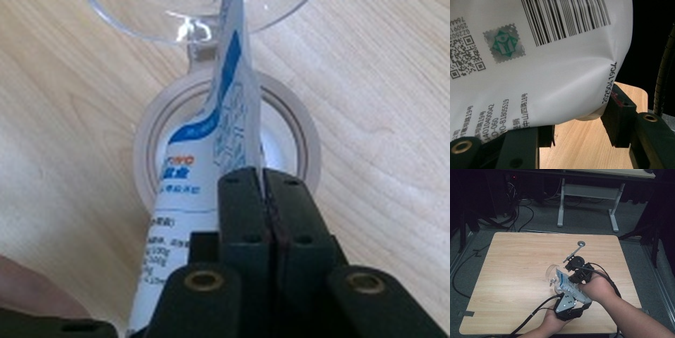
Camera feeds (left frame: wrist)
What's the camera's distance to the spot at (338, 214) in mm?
Approximately 288 mm.
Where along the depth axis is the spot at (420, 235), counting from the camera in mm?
Approximately 289 mm.
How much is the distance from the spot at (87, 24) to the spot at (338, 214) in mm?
Approximately 196 mm.
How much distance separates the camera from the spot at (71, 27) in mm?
Approximately 295 mm.
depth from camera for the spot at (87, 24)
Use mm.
Approximately 296 mm.
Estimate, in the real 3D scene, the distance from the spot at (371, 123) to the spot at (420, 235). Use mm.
Approximately 76 mm.
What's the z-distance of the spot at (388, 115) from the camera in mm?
Approximately 296 mm.
